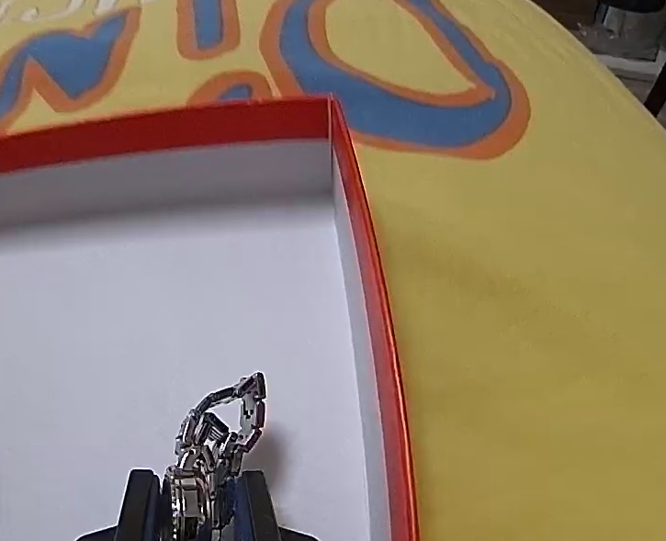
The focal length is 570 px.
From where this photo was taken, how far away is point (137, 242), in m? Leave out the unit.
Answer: 0.181
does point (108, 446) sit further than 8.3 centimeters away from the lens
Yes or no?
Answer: yes
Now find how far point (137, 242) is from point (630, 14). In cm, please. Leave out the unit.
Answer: 174.9
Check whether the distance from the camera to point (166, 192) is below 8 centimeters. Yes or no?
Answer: no
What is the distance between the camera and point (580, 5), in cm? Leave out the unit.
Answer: 151.5
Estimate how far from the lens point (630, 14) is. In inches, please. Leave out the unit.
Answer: 55.3
